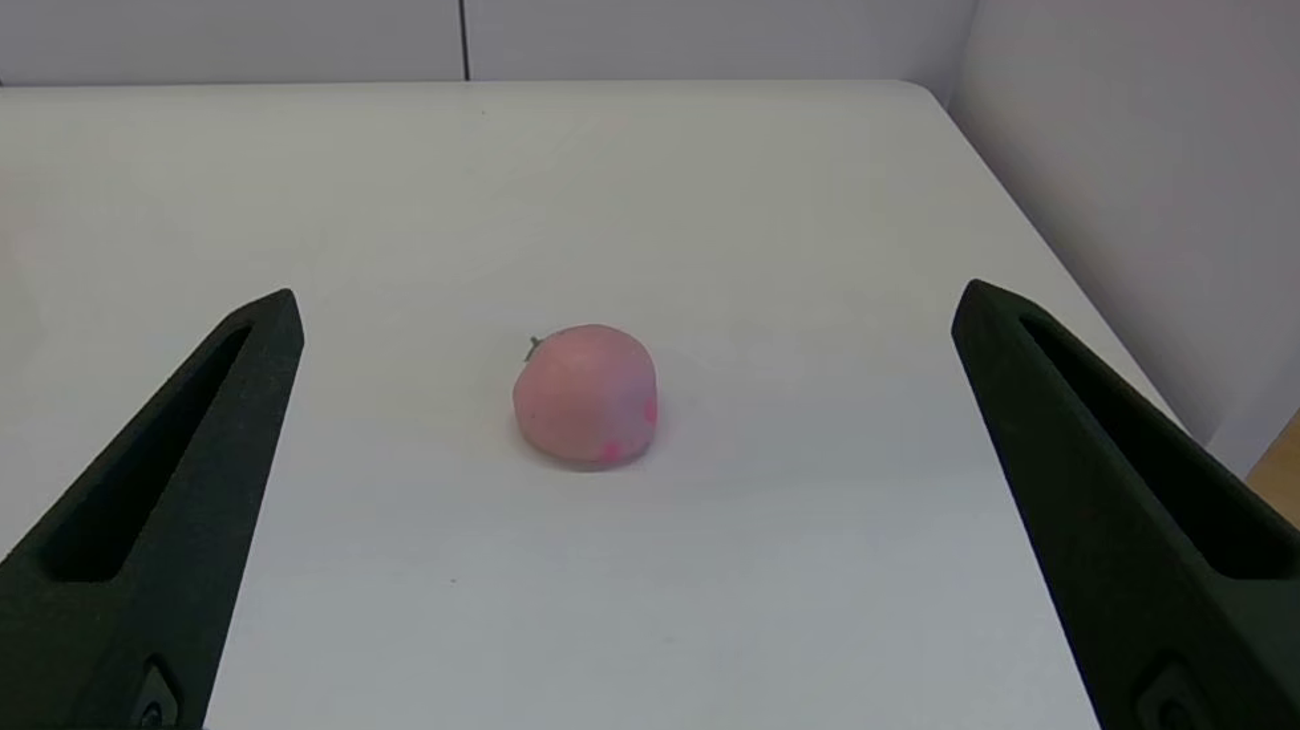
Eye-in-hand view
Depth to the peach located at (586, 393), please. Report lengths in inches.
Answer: Around 13.3 in.
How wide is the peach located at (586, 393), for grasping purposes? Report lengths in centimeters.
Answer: I'd say 6.0 cm.
